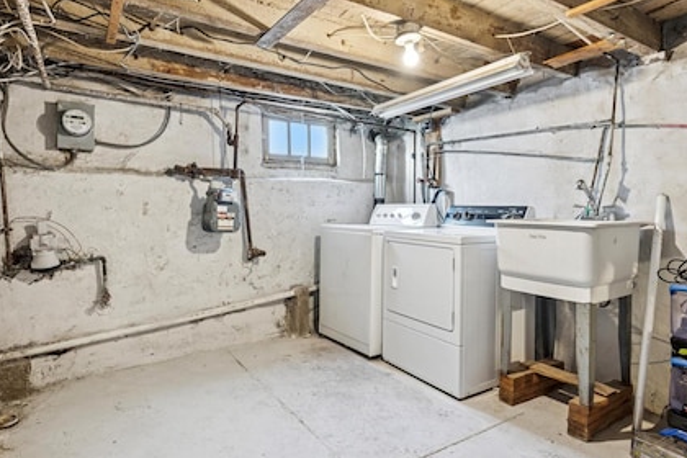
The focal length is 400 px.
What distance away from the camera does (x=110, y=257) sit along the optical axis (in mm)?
2873

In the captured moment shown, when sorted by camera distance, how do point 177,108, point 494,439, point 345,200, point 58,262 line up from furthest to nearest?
point 345,200
point 177,108
point 58,262
point 494,439

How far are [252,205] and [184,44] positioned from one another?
1506 mm

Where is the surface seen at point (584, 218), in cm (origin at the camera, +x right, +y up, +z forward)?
(156, 8, 261)

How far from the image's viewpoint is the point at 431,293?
2.61 m

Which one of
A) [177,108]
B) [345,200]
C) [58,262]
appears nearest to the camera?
[58,262]

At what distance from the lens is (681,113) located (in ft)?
7.41

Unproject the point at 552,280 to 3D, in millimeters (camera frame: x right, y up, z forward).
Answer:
(1088, -260, 2130)

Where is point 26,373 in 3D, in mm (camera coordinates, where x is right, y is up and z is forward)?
(-2029, -915, 2582)

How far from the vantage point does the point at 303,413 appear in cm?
234

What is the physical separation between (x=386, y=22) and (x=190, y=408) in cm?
244

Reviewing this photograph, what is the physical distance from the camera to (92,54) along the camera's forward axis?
2363mm

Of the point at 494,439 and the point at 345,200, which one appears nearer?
the point at 494,439

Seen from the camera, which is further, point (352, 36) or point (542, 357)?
point (542, 357)

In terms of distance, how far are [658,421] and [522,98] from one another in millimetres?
2241

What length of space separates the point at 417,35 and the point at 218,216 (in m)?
1.91

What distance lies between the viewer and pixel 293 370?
115 inches

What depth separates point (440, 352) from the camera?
2.57 meters

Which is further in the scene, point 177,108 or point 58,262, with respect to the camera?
point 177,108

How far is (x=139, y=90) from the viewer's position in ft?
9.41

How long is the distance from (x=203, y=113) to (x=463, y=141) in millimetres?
2252

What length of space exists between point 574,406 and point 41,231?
3.38 metres

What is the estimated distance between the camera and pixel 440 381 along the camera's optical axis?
102 inches
